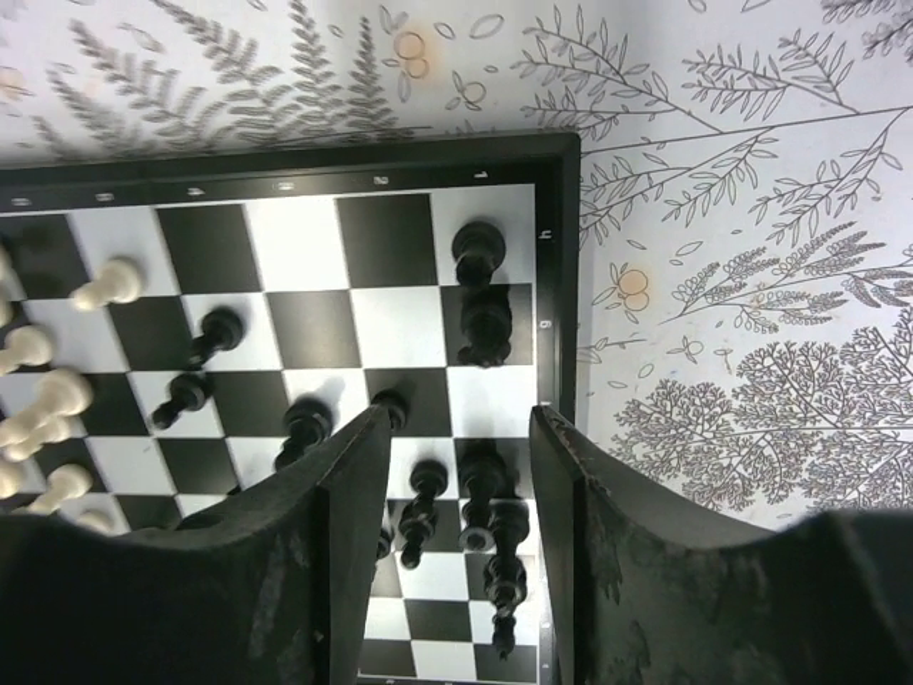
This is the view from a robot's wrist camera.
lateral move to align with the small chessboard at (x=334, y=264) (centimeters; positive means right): -4.2
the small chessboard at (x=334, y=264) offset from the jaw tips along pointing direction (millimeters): 64
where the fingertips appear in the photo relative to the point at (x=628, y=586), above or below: above
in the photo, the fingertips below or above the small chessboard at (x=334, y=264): below
